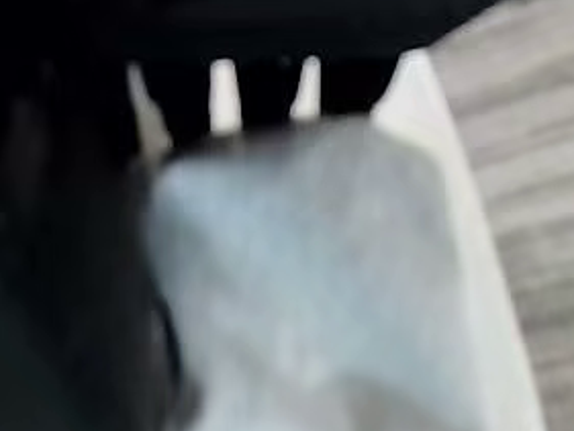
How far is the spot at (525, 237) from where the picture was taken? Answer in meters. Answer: Looks like 0.622 meters.
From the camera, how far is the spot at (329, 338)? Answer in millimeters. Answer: The camera is 104 millimeters from the spot at (329, 338).
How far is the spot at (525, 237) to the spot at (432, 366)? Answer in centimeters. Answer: About 55.4 centimeters apart.
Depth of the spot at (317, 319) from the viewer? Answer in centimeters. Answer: It's about 10.3 centimeters away.
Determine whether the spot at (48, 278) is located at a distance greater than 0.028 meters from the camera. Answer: yes
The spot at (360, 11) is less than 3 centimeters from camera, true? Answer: no
